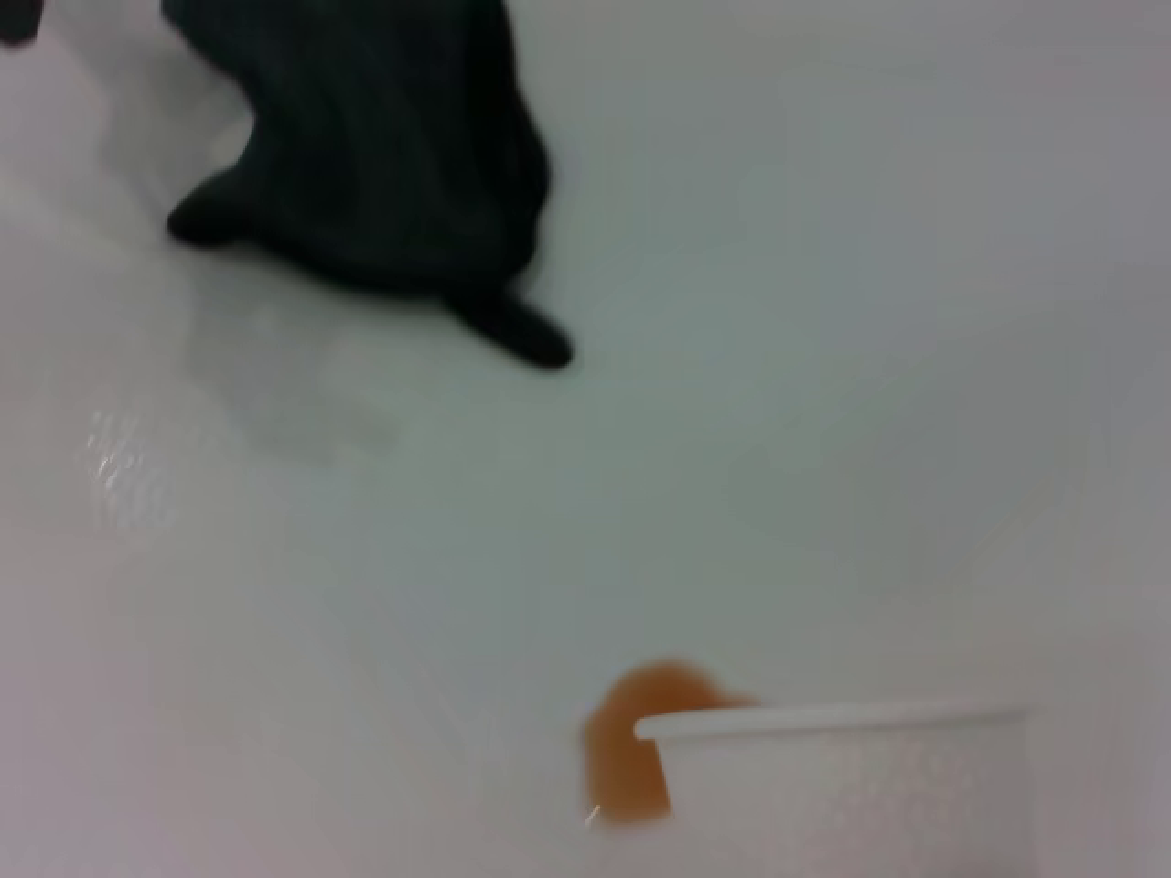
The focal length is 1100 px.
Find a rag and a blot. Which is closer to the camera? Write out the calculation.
Rag: at (376, 149), depth ≈ 30.3 cm
Blot: at (632, 750), depth ≈ 25.2 cm
Depths: 25.2 < 30.3
Answer: blot
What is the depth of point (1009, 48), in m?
0.34
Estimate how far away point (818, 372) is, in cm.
29.5
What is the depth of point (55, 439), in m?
0.29
